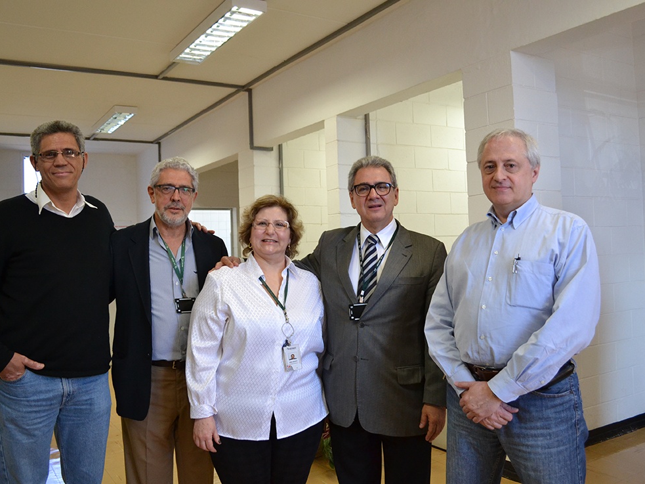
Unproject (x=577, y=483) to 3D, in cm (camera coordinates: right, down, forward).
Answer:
(80, 76, 178)

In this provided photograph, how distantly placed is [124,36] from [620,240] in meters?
4.29

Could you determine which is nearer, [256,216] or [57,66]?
[256,216]

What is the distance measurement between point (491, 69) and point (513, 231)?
1.90m

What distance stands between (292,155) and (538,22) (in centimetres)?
378

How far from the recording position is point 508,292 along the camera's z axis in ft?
5.96

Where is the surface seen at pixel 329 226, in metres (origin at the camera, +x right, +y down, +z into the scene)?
(0.06, -0.14, 5.06)

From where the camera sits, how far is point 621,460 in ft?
12.5

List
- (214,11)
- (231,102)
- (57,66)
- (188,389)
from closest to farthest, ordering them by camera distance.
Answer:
1. (188,389)
2. (214,11)
3. (57,66)
4. (231,102)

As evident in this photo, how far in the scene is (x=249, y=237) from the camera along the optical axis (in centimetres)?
235

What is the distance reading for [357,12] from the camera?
14.3 ft

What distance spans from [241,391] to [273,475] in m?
0.37

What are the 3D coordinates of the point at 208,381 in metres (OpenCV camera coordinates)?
(-0.42, 0.52, 2.10)

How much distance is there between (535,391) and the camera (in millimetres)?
1778

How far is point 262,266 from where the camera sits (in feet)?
7.46

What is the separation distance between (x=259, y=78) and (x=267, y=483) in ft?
15.2

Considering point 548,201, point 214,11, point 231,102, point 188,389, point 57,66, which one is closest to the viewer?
point 188,389

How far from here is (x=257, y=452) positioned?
2.11 m

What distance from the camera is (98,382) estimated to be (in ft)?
7.44

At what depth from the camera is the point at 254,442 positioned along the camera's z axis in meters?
2.11

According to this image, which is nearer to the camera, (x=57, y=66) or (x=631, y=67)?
(x=631, y=67)

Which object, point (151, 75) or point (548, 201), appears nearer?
point (548, 201)

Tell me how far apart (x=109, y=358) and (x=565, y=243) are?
179 cm
